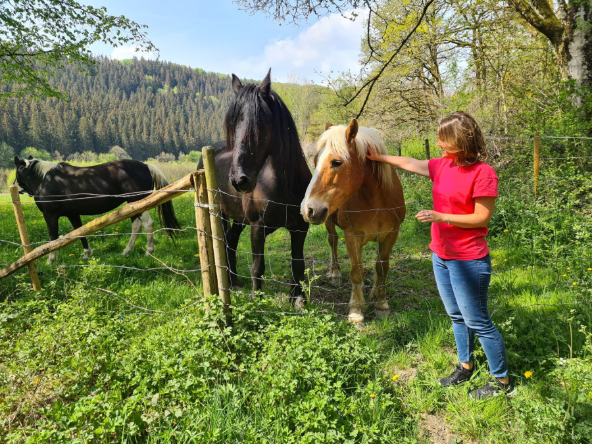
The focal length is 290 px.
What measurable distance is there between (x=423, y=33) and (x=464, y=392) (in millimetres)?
8055

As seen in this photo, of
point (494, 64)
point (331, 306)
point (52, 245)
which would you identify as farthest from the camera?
point (494, 64)

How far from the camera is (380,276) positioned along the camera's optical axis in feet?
11.2

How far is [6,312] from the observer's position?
292cm

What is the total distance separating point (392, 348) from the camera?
8.43 ft

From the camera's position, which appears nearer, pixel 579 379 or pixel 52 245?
pixel 579 379

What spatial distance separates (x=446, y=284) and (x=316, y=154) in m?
1.67

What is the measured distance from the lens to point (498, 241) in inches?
191

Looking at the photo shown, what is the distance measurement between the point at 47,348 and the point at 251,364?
1.69 metres

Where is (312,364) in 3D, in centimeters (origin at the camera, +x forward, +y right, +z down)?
(195, 11, 96)

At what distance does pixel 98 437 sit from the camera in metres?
1.61

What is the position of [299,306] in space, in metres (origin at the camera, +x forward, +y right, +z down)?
(3.36, 0.04, 0.98)

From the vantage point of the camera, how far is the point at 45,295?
3395mm

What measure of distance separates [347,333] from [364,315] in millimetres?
947

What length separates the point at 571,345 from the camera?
2211 millimetres

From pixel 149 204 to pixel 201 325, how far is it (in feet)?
3.72

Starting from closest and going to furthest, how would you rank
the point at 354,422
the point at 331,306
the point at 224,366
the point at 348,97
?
the point at 354,422 → the point at 224,366 → the point at 331,306 → the point at 348,97

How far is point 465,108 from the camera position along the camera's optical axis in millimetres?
8914

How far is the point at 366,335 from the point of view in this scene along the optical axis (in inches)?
112

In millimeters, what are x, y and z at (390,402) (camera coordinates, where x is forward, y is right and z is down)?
(1794, 587, 1126)

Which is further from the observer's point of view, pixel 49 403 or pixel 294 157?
pixel 294 157

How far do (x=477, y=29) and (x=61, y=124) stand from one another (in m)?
78.7
